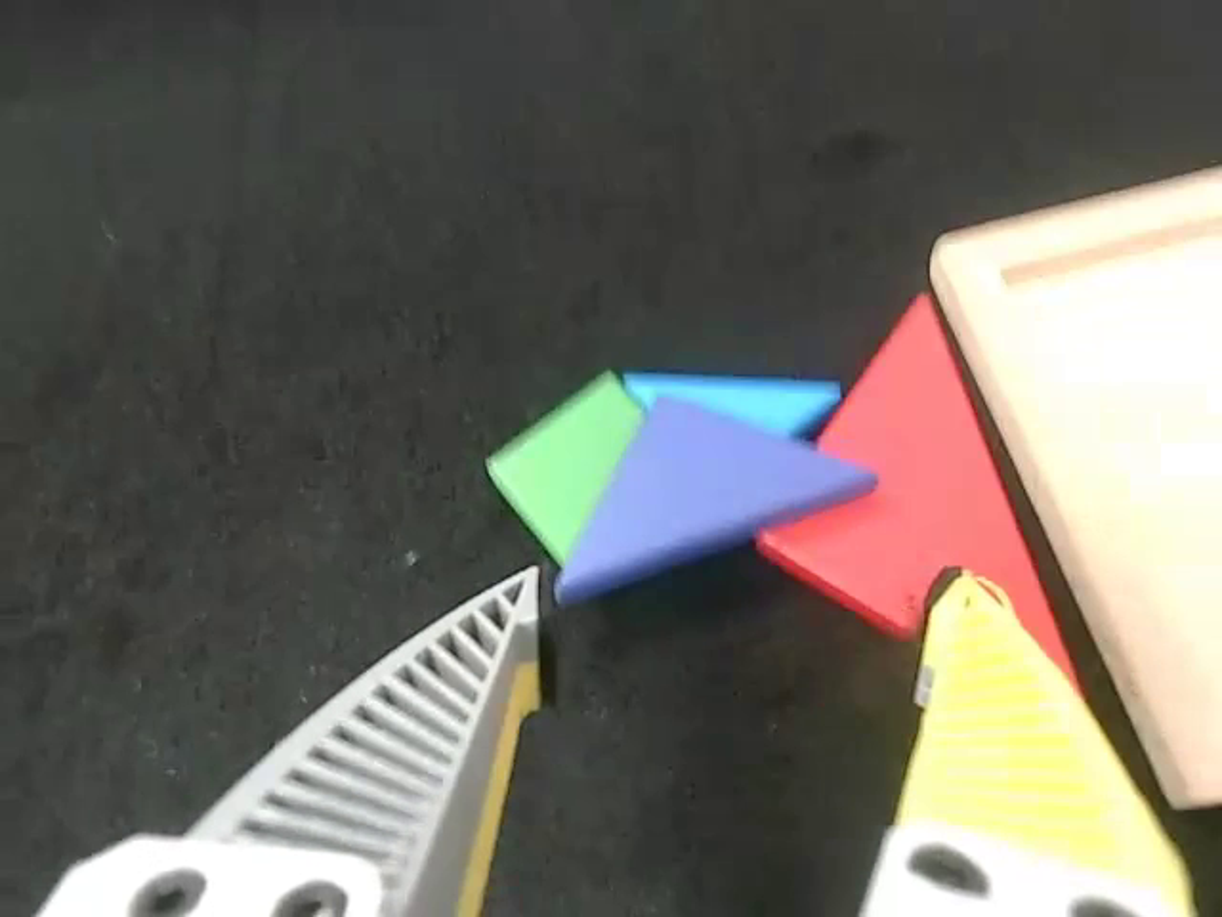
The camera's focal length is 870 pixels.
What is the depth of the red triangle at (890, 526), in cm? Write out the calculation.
True size ~ 4.7 cm
Edges: (783, 567), (1001, 485)
Size in pixels = sqrt((1001 - 783)**2 + (567 - 485)**2) = 233 px
Depth = focal length * true size / size in pixels = 870 * 4.7 / 233 = 17.5 cm
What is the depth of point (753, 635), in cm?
17.2
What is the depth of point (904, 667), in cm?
16.5
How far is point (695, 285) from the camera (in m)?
0.212
